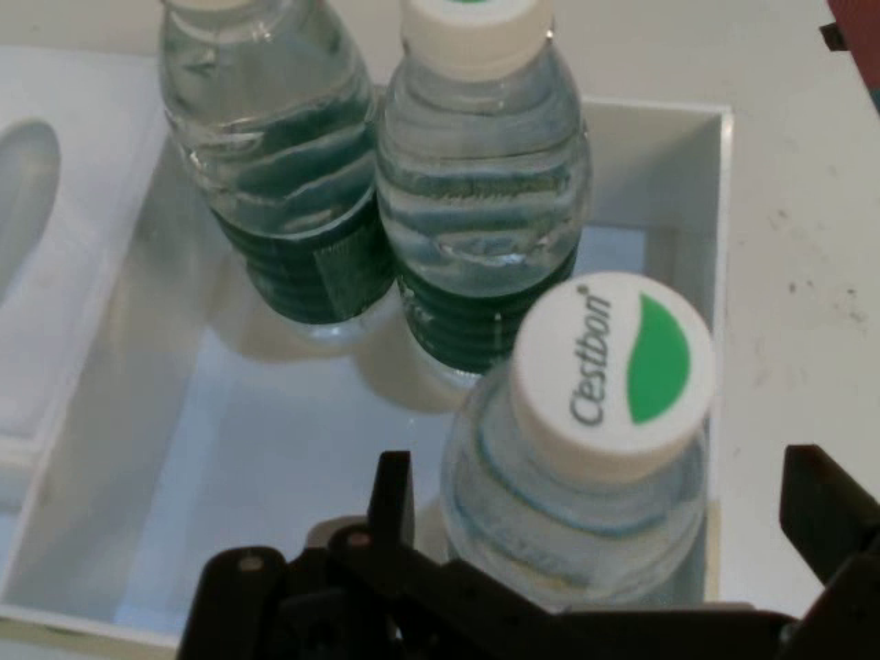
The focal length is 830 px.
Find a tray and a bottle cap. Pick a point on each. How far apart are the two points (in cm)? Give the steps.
Tray: pixel (212, 436), depth ~ 33.0 cm
Bottle cap: pixel (612, 367), depth ~ 13.1 cm
Gap in the image plane ~ 12.3 cm
Depth gap = 33.0 - 13.1 = 19.9 cm
Distance = sqrt(gap in the image plane**2 + depth gap**2) = sqrt(12.3**2 + 19.9**2) = 23.4 cm
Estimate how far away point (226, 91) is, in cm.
21.1
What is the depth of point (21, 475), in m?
0.251
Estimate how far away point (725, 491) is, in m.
0.312
